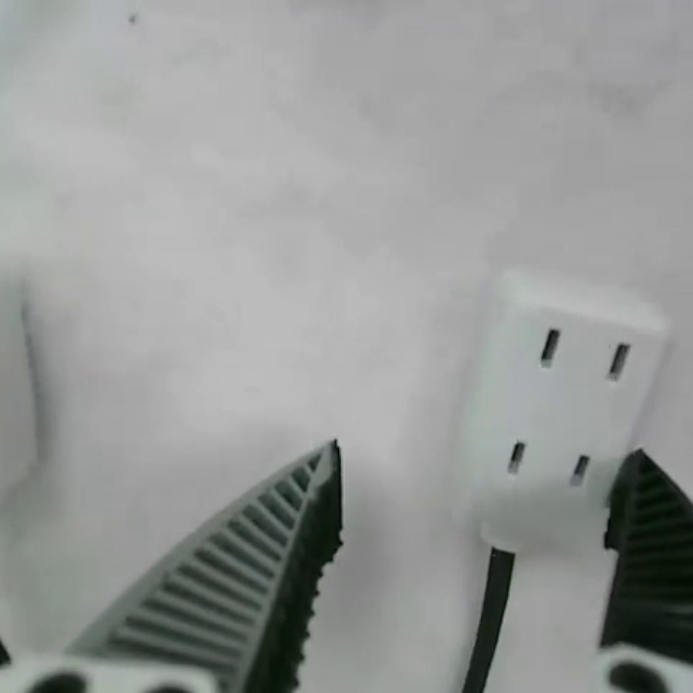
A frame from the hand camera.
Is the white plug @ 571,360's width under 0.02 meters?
No
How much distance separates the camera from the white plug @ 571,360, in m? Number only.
0.129
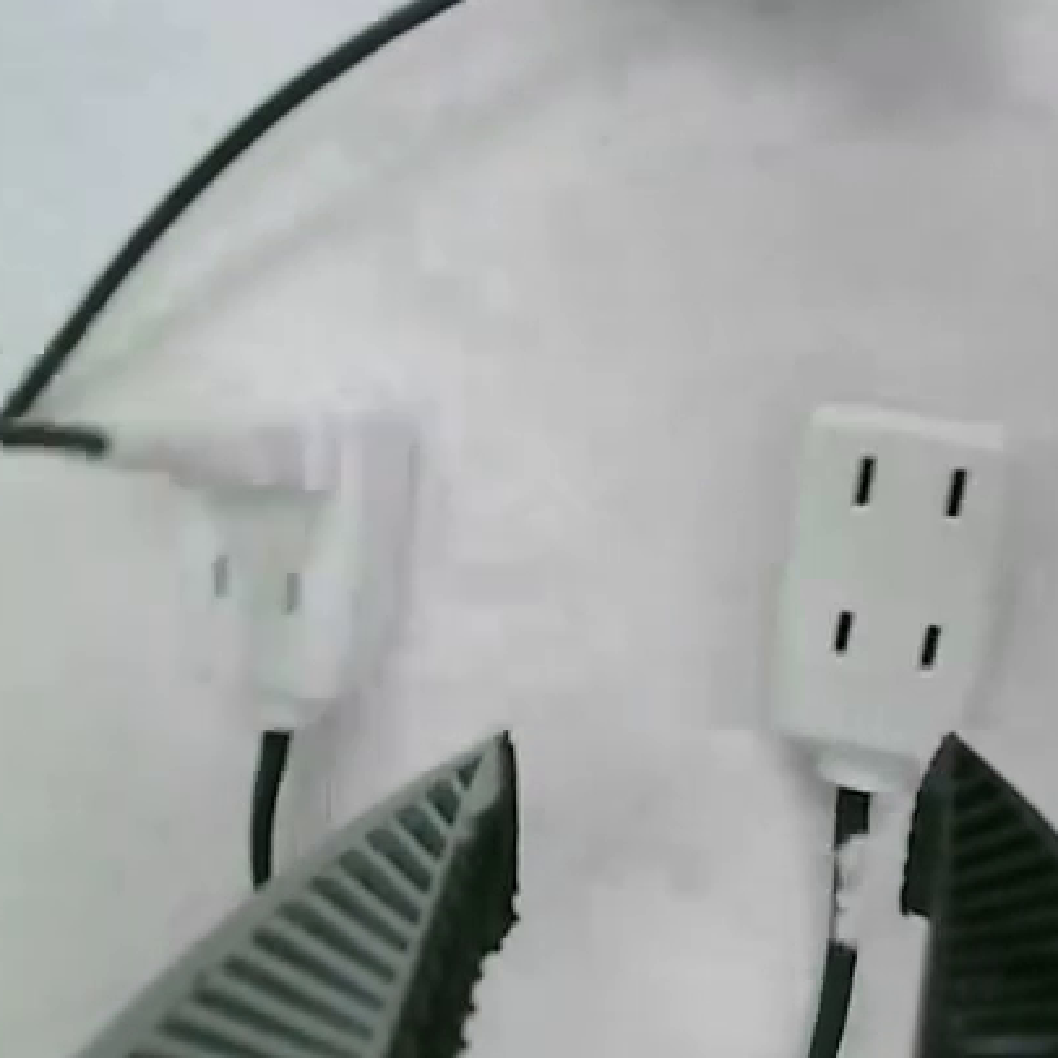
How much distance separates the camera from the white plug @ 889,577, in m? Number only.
0.183
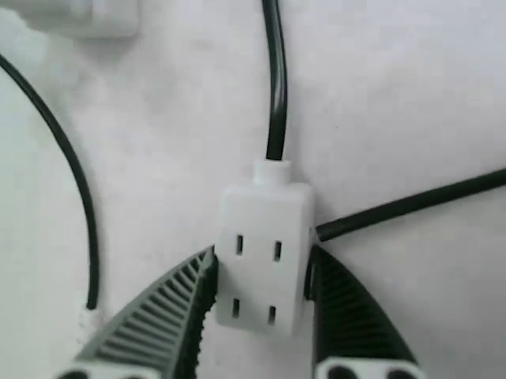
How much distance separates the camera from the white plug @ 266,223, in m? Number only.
0.111
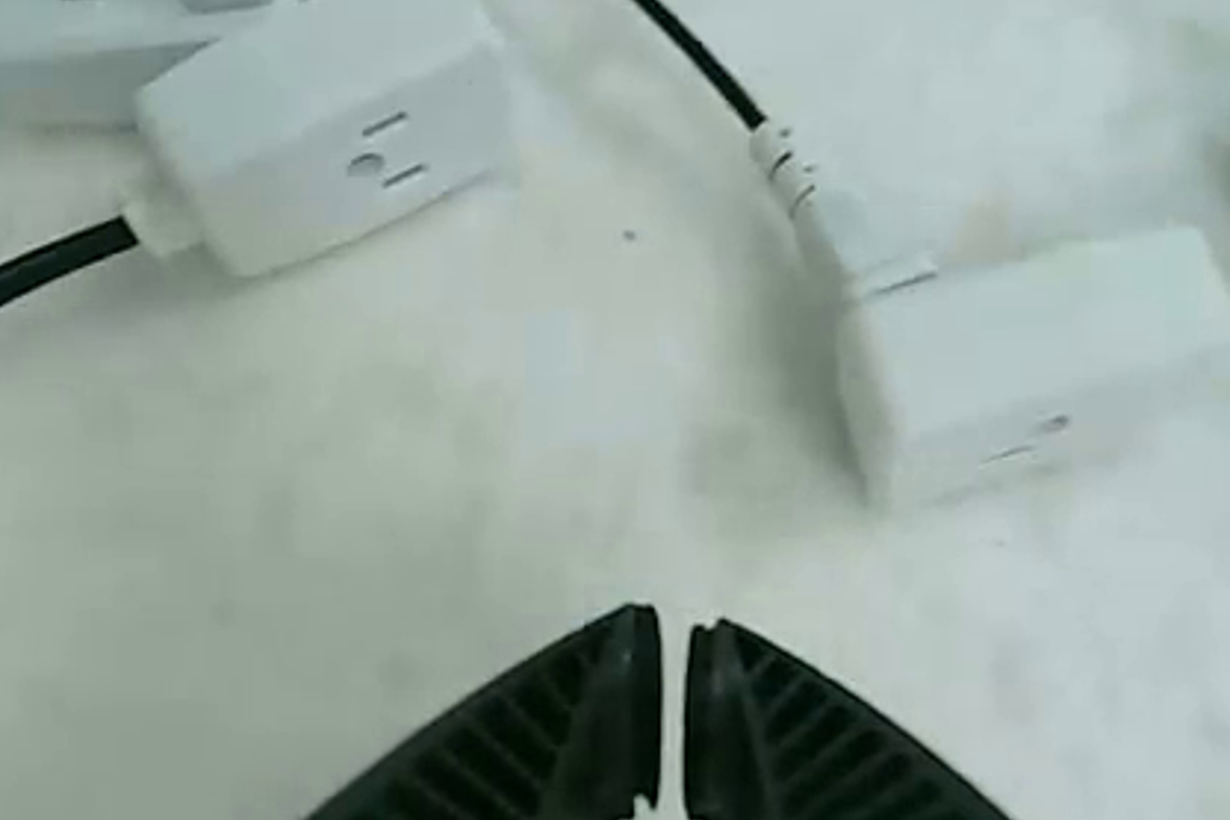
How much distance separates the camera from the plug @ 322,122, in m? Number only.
0.188
